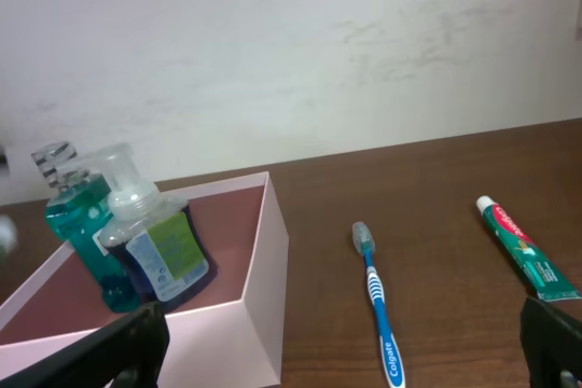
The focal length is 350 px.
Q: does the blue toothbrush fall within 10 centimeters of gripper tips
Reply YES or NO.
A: NO.
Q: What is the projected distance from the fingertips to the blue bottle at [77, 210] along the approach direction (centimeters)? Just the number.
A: 20.2
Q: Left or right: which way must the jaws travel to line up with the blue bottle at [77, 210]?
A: left
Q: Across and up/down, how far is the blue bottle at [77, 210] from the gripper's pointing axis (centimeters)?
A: left: 23.2, then down: 7.2
